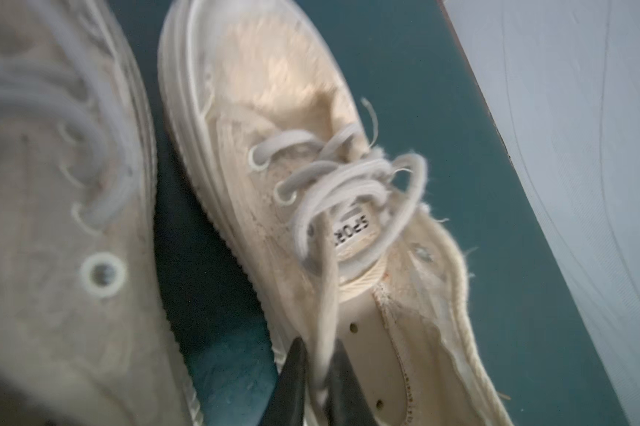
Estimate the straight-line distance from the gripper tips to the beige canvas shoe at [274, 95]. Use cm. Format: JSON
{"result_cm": 11.5}
